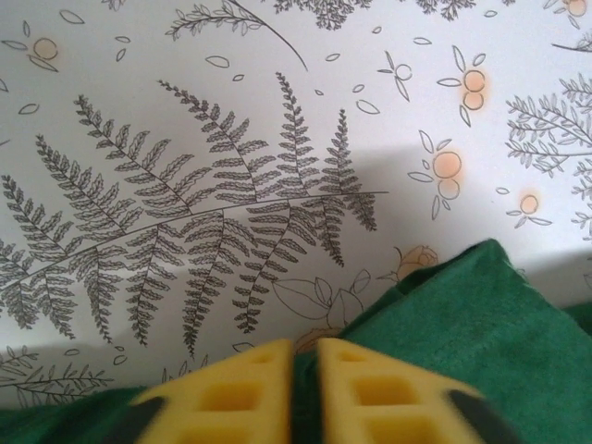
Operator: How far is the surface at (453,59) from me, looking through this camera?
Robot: Roughly 14.8 centimeters from the viewpoint.
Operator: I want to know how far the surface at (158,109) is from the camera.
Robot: About 13.1 centimeters from the camera.
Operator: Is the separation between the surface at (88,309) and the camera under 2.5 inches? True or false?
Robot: false
